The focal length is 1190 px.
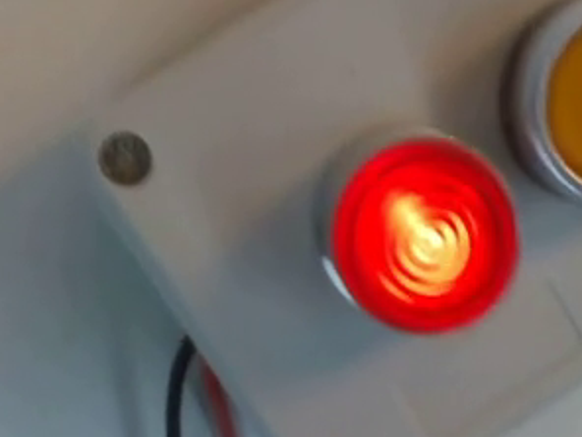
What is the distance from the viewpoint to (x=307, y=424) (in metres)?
0.179

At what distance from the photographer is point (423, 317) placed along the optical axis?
0.541 ft

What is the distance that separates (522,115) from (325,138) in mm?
28

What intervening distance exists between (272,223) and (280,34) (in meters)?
0.027

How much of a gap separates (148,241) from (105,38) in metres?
0.090

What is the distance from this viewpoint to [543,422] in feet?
0.863

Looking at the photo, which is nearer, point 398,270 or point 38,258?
point 398,270

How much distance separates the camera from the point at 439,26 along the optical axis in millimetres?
174

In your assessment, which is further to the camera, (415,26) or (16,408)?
(16,408)

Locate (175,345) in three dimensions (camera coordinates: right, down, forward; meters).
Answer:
(-0.025, 0.028, 0.260)

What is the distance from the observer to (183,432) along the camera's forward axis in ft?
0.859

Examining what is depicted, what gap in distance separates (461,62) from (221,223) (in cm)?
4.2

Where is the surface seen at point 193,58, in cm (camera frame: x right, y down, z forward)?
(-1.4, -2.3, 17.4)

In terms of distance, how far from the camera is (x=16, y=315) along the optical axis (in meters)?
0.258

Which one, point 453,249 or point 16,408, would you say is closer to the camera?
point 453,249

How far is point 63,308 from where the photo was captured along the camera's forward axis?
258mm

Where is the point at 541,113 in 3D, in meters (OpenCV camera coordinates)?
(0.035, -0.015, 0.167)

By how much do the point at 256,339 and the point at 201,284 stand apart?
0.46 inches

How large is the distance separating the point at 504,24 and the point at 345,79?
24 millimetres

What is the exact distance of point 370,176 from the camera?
0.163 metres

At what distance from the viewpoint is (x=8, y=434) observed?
10.23 inches
